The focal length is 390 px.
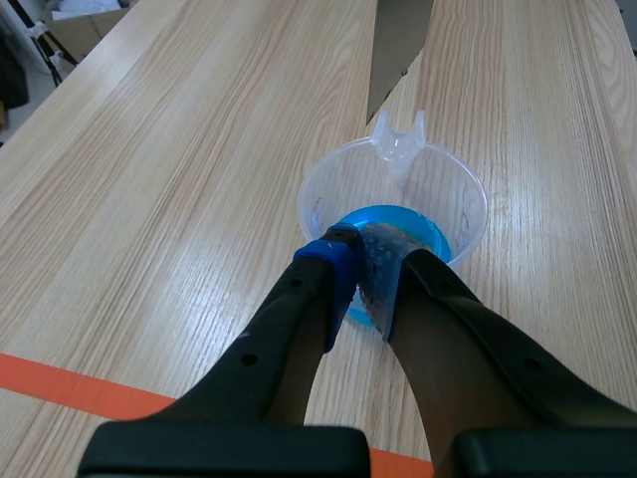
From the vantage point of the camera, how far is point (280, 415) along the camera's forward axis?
2.54 inches

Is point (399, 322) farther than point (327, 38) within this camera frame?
No

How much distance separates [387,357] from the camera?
23.7cm

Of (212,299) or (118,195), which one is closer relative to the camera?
(212,299)

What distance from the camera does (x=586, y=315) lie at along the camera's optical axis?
24.0cm

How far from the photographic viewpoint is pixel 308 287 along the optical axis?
88mm

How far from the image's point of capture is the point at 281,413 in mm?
65

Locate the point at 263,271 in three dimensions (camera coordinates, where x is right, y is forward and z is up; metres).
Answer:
(-0.042, 0.280, -0.018)

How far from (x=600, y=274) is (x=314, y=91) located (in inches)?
11.52

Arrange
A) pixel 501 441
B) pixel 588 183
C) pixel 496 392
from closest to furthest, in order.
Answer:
pixel 501 441, pixel 496 392, pixel 588 183

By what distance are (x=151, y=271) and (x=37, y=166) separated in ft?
0.621

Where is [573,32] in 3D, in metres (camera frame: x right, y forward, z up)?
(0.265, 0.407, 0.225)

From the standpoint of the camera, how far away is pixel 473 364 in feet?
0.234

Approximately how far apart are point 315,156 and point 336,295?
0.252 m

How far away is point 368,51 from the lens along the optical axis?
42.2 cm

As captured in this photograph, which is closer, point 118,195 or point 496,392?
point 496,392

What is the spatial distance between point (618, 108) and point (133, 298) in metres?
0.428

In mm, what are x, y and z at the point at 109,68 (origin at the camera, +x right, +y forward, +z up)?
(-249, 455, 209)

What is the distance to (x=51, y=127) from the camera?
399 mm

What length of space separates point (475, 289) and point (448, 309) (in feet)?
0.630

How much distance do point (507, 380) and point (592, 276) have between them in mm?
242

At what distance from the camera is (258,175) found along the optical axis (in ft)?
1.093

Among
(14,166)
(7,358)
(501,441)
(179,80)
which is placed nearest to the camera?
(501,441)
